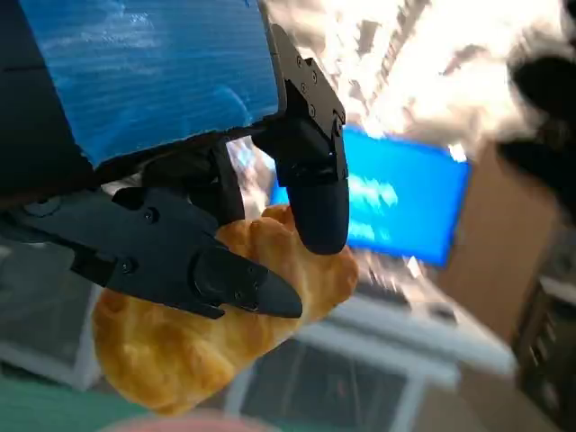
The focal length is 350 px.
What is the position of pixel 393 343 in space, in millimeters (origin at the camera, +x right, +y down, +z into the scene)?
(272, 319, 896)

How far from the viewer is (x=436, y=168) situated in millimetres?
1055

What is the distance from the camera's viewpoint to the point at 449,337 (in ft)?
2.82

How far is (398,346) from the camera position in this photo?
89.5 centimetres

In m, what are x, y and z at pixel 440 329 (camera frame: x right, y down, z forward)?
(0.382, 0.277, 0.871)

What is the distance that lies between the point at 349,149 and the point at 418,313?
0.50 meters

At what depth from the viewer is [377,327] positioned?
0.89 m

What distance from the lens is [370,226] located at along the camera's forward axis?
1042 millimetres

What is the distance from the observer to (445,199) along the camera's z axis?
3.466 feet

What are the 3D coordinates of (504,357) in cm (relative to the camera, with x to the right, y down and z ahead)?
(51.8, 33.2, 83.1)

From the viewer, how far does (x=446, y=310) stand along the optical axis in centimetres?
105.5

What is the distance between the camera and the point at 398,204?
1.05 m

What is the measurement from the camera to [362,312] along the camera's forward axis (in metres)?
0.89
